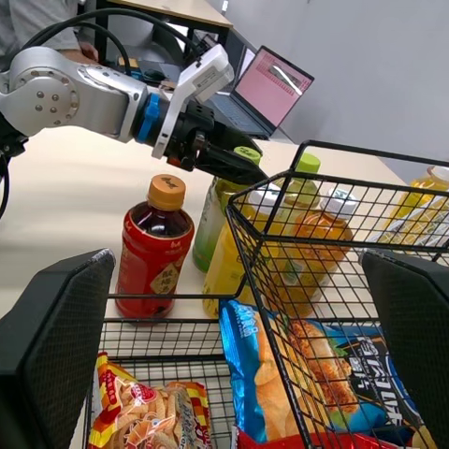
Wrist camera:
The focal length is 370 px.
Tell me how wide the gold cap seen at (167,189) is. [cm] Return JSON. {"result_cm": 3.0}
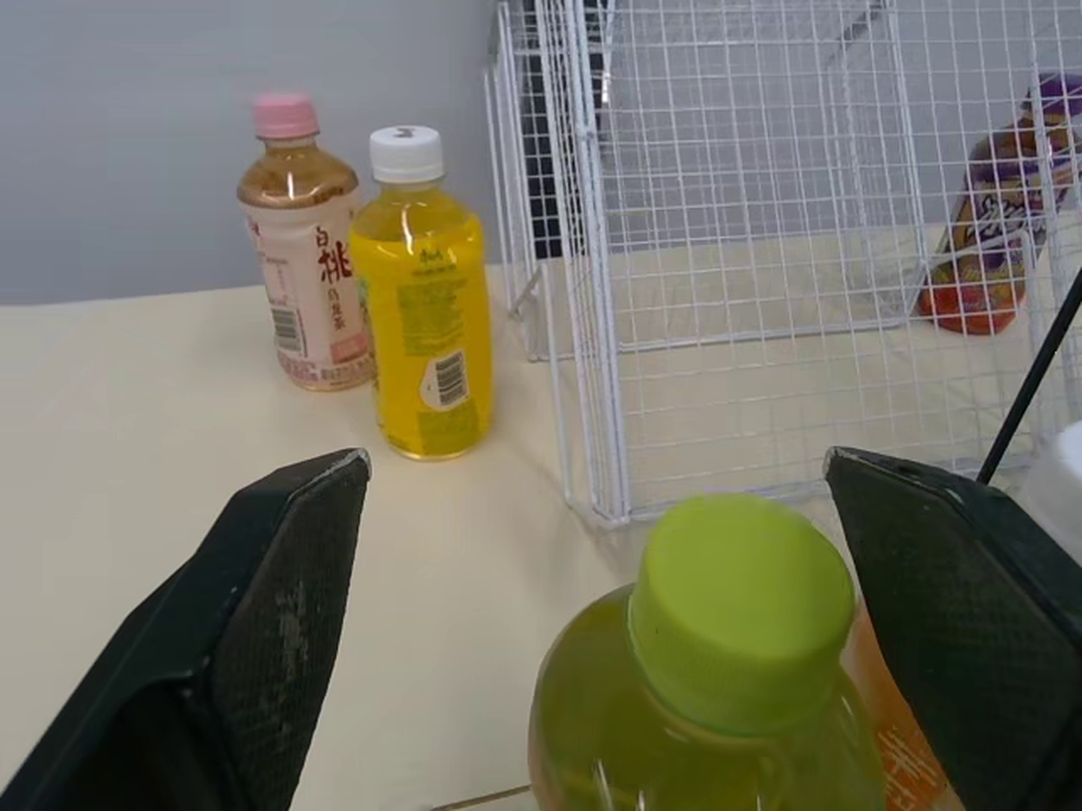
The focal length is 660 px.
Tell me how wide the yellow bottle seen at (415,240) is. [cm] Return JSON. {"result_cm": 5.4}
